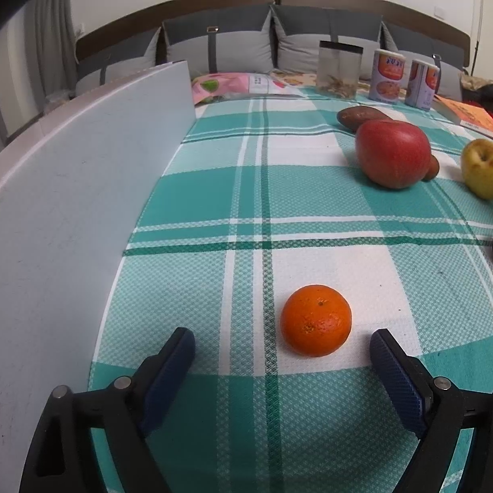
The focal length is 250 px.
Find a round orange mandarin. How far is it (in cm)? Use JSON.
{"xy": [315, 320], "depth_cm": 10.0}
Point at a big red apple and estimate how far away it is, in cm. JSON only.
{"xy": [393, 153], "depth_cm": 16.2}
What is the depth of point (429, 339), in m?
0.11
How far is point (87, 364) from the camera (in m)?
0.10
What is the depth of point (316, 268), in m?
0.14
